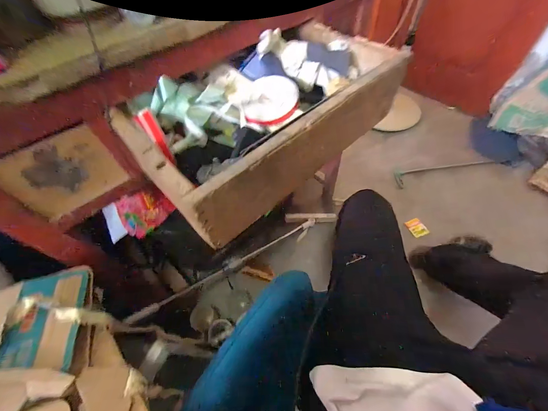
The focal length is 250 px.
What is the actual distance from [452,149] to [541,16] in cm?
59.4

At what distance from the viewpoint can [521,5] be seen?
106.6cm

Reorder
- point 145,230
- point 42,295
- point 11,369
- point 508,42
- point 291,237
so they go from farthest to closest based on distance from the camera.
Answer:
point 508,42
point 291,237
point 145,230
point 42,295
point 11,369

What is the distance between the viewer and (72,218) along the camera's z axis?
404 millimetres

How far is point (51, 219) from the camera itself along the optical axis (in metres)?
0.377

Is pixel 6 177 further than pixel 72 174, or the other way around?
pixel 72 174

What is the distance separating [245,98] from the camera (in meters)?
0.393

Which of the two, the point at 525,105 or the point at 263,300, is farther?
the point at 525,105

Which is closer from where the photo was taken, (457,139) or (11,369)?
(11,369)

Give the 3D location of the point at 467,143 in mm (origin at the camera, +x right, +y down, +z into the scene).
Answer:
(946, -302, 1211)

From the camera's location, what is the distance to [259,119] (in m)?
0.372

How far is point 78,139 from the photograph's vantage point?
1.117 feet

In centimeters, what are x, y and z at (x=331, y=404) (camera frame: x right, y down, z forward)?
(7.1, 24.6, 30.6)

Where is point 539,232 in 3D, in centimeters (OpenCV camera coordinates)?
(106.5, 10.8, 99.3)

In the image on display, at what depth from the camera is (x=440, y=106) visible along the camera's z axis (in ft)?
4.429

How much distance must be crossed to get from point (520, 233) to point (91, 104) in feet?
4.760

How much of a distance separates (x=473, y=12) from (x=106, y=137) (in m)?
1.689

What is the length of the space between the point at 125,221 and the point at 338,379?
0.574 meters

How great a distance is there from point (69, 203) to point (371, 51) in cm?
56.9

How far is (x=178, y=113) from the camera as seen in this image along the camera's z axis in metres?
0.368

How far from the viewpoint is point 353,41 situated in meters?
0.440

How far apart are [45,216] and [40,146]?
0.375ft

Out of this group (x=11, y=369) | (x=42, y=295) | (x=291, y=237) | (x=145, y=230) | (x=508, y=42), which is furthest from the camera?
(x=508, y=42)
